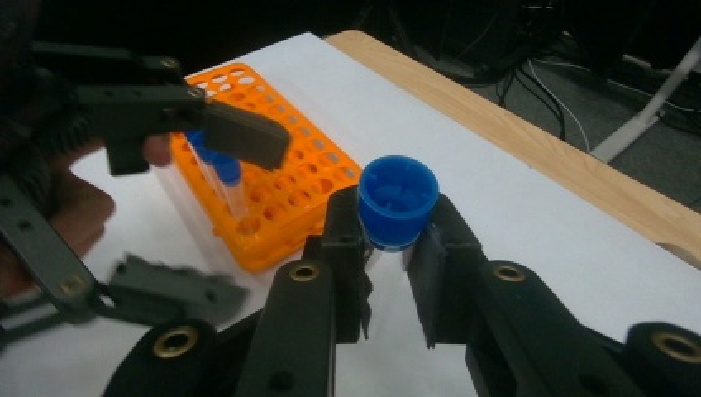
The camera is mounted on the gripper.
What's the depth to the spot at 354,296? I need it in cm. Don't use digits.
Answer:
eight centimetres
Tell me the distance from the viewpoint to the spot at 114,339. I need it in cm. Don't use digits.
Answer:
twenty-six centimetres
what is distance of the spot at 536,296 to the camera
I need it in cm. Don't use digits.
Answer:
six centimetres
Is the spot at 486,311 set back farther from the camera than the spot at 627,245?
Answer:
no
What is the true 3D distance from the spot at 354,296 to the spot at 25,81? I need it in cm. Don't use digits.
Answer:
fifteen centimetres
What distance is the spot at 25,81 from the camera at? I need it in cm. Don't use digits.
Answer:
thirteen centimetres
